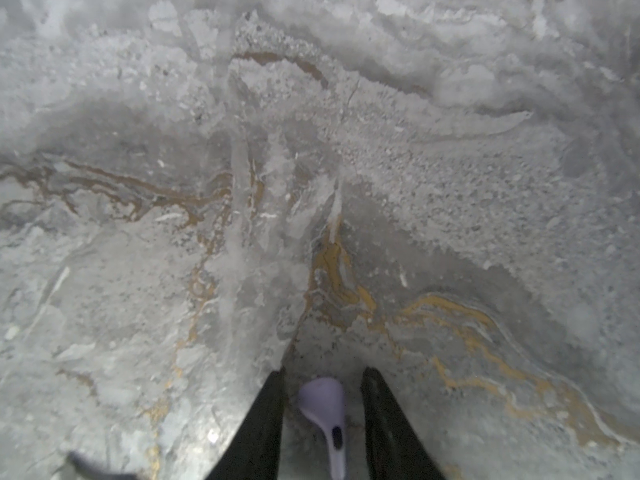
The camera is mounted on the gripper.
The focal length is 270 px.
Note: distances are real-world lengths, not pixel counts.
- Distance between the point at (352, 79) and the point at (284, 417) please
Round it.
- 12 cm
- Need depth of the lavender earbud located at (323, 401) from the camera. Round it.
- 10 cm
- How far does the camera sit from the point at (317, 395)? Round it.
- 10 cm
- Using depth, how far is the point at (314, 133) from the point at (317, 395)? Round it.
- 9 cm
- What's the depth of the point at (345, 82) in this frame? Round it.
- 10 cm
- What's the camera depth reading for the point at (509, 159)? Round it.
- 10 cm
- how far away is the point at (314, 133) from the camera in this shot
Round it.
- 10 cm
- Tell me how far into the scene the point at (544, 55) sits, measured from the camera. Round it.
- 10 cm
